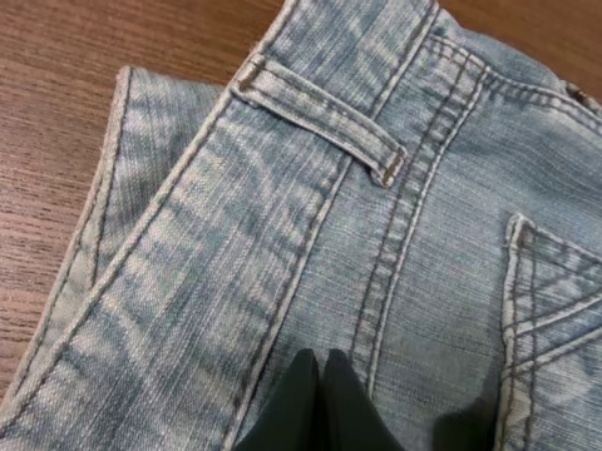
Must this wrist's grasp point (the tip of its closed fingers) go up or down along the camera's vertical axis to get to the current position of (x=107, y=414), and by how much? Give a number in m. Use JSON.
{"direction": "down", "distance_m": 0.018}

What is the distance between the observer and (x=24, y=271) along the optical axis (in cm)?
12.5

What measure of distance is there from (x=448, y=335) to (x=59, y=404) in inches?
4.80

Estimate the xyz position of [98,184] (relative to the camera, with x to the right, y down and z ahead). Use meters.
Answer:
(-0.065, -0.013, 0.135)

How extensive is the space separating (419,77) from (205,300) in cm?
11.9

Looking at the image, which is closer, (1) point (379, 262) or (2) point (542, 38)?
(1) point (379, 262)

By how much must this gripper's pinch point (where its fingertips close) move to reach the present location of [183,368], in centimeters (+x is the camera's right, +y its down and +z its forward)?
(-4.0, 0.9, 2.8)

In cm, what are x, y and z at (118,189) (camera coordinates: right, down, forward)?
(-5.8, -1.2, 13.4)

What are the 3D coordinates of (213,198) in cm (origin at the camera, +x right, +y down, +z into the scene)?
(-2.8, -0.9, 13.6)

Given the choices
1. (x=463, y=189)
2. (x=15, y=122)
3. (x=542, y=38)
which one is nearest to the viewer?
(x=15, y=122)

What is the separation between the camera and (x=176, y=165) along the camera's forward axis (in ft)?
0.448

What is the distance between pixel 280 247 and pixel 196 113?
56 millimetres

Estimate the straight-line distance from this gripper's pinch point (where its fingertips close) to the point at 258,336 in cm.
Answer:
3.9

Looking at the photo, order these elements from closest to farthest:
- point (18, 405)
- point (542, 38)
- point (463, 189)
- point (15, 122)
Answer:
point (18, 405) < point (15, 122) < point (463, 189) < point (542, 38)

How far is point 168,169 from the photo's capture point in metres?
0.139

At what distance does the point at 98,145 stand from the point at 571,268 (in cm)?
18.6

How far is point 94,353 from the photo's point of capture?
0.385 ft

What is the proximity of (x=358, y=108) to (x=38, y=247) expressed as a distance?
0.116m

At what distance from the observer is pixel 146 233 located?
0.130 m

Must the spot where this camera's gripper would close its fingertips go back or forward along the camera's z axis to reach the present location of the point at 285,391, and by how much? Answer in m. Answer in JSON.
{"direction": "back", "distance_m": 0.023}

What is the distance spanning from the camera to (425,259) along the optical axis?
14.6 centimetres

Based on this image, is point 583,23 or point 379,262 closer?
point 379,262

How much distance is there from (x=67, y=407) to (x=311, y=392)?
0.079 m

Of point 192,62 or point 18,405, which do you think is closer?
point 18,405

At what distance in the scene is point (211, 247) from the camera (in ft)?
0.433

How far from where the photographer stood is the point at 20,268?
0.411 ft

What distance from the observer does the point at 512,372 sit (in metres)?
0.145
